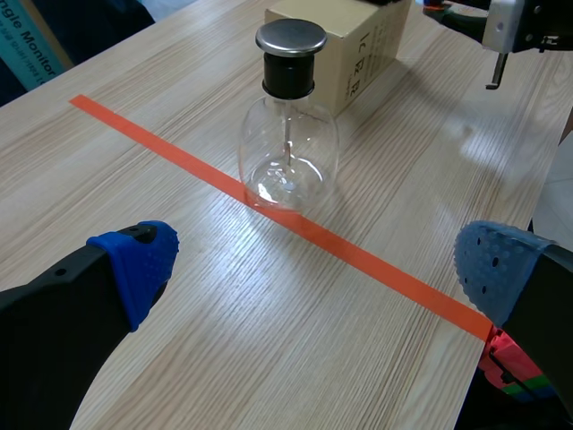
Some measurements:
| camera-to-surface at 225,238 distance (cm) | 33 |
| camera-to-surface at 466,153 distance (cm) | 39 |
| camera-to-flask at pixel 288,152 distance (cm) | 30 |
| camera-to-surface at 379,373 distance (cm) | 26 |
